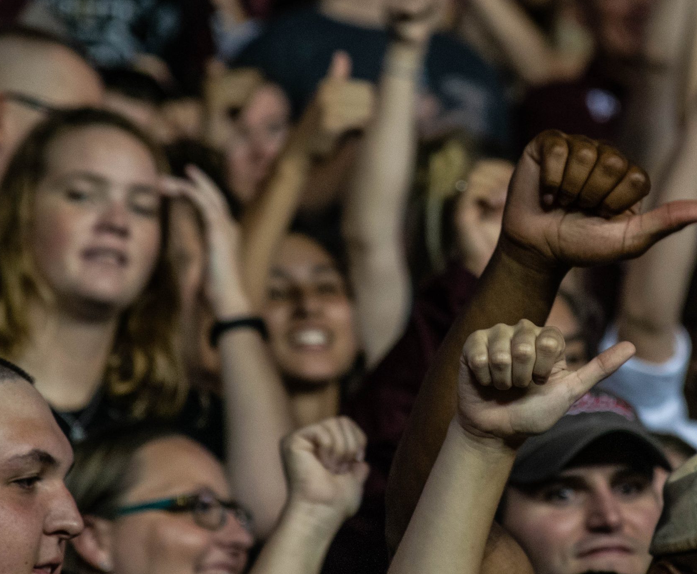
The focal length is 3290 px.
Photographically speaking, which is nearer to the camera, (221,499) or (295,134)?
(221,499)

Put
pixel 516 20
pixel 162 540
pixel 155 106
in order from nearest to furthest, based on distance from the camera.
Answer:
pixel 162 540, pixel 155 106, pixel 516 20

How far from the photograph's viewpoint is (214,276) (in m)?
8.71

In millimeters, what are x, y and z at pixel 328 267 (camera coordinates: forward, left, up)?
(9808, 59, 57)

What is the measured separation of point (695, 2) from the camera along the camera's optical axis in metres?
10.8

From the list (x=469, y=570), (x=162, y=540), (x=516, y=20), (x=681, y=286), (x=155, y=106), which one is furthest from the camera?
(x=516, y=20)

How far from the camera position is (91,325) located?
8409 mm

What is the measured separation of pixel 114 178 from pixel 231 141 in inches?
115

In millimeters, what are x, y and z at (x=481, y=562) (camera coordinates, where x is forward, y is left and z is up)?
(4936, -200, -414)

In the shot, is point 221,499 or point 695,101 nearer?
point 221,499

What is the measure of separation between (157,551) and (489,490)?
2.62 meters

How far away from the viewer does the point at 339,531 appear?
6595 millimetres

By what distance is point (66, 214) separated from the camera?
835 cm

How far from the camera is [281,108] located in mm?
11464

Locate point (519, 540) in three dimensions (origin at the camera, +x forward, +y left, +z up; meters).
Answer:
(6.90, -0.36, -0.53)

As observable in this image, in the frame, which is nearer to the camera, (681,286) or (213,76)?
(681,286)

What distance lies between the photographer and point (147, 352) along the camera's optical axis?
8.58 metres

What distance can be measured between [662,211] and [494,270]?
313 mm

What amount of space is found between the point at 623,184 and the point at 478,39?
9510 millimetres

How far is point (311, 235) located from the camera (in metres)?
10.3

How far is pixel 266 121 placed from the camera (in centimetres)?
1132

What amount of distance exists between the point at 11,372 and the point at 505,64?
29.0ft

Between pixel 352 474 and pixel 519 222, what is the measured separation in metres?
1.81
